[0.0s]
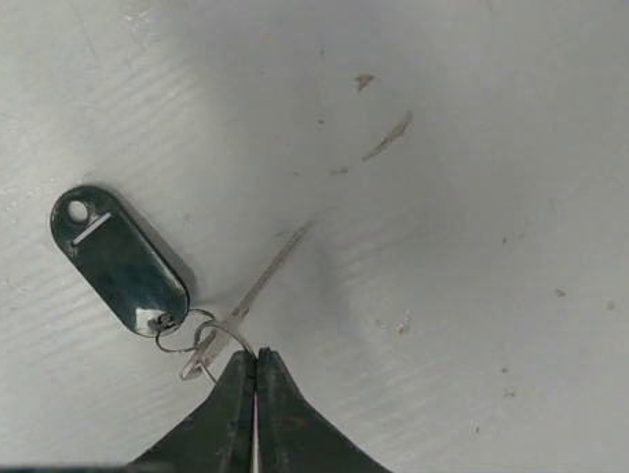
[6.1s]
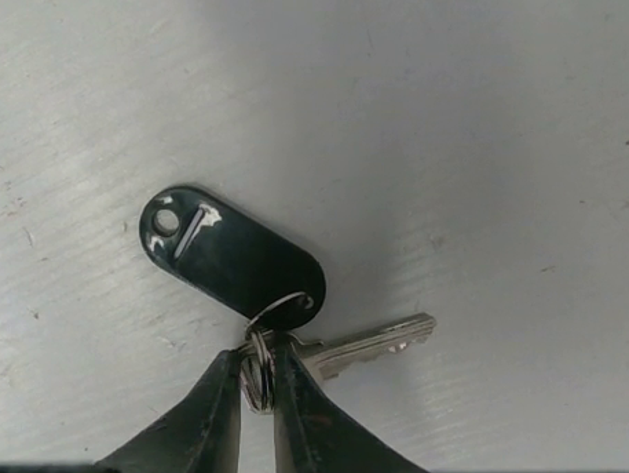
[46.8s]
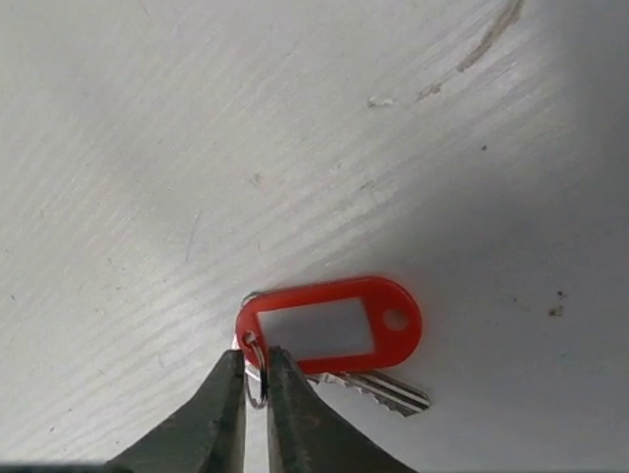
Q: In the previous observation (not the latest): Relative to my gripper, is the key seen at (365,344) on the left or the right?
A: Pretty sure it's right.
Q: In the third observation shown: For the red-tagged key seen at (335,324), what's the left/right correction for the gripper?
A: Roughly 1.9 centimetres right for the red-tagged key seen at (335,324).
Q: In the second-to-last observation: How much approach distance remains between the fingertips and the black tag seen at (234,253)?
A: Estimated 1.7 centimetres.
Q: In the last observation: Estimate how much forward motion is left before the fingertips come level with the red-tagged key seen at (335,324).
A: About 0.6 centimetres, forward only.
